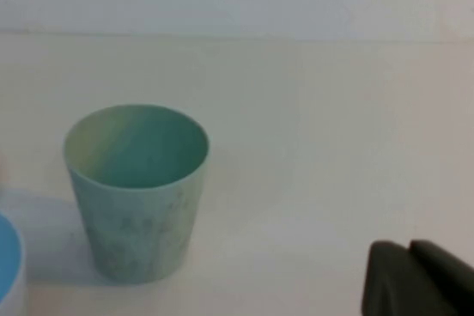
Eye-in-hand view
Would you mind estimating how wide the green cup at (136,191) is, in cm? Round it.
The green cup at (136,191) is roughly 7cm across.
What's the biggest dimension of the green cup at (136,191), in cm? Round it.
In real life, the green cup at (136,191) is about 11cm long.
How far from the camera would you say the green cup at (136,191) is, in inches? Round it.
The z-distance from the camera to the green cup at (136,191) is 10in.
